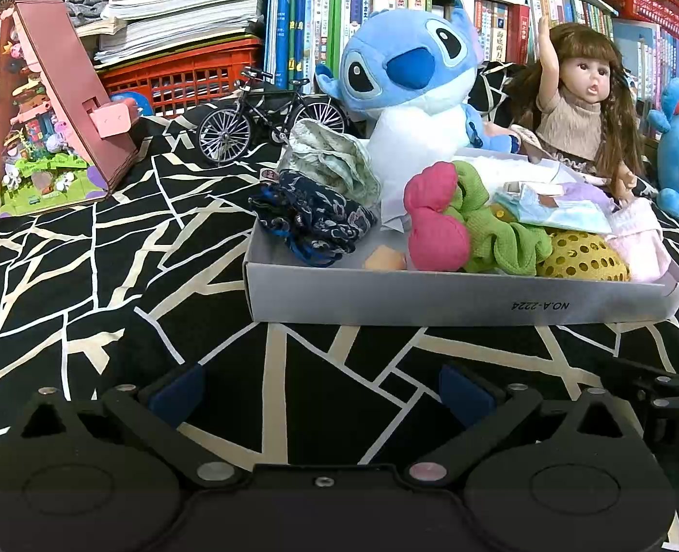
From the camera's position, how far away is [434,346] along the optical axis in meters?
0.17

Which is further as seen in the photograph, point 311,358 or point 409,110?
point 409,110

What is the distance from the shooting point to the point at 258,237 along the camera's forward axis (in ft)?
0.61

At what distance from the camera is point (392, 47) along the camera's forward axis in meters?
0.28

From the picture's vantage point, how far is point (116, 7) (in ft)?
0.93

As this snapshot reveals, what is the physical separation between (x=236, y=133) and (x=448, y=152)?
0.24 m

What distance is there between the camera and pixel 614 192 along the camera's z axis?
0.37m

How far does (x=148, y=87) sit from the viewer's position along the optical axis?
366mm

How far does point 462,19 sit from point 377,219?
0.29 meters

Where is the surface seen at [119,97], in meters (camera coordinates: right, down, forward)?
(-0.285, -0.236, 0.368)

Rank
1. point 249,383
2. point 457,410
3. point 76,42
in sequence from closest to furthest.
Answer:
point 457,410, point 249,383, point 76,42

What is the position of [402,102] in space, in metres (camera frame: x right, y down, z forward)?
(0.062, -0.168, 0.319)

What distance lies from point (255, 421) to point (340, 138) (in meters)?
0.20

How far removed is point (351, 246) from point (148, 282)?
12.6 centimetres

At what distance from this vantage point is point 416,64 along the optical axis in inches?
11.39

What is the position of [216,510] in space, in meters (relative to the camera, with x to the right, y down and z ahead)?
(-0.019, 0.037, 0.046)

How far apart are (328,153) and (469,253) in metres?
0.13

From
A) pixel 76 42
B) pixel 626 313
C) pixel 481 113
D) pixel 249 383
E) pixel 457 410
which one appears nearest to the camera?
pixel 457 410

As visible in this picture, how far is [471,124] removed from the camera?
343mm

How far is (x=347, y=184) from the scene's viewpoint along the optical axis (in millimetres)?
255

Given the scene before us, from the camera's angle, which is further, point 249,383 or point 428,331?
point 428,331

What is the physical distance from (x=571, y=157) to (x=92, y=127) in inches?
22.30
